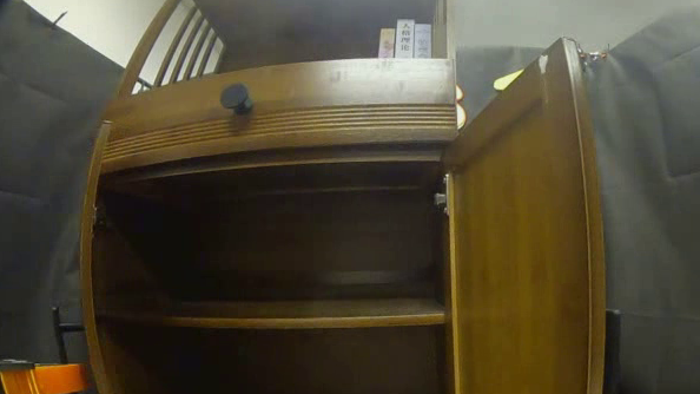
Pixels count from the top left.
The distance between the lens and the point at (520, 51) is 50.5 in.
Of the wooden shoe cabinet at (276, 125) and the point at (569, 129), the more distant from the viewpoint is the wooden shoe cabinet at (276, 125).
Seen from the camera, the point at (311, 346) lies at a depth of 28.9 in.
